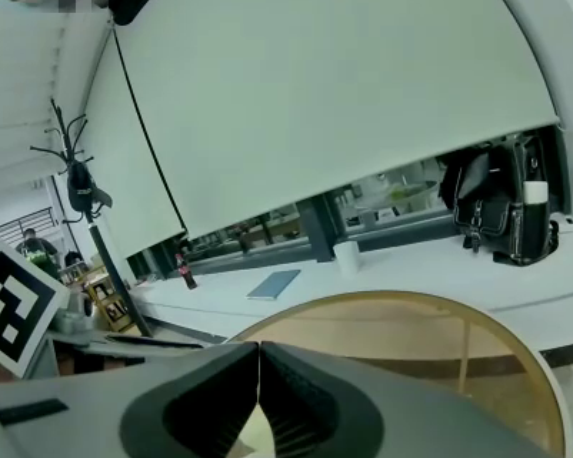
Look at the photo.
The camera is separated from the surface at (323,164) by 738 mm.
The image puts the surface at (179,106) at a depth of 971 mm.
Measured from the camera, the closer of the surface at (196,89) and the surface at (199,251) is the surface at (196,89).
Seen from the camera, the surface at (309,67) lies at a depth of 640 mm.
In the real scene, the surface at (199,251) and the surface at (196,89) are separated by 1582 mm, point to point.
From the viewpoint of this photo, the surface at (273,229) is 2078 mm away.
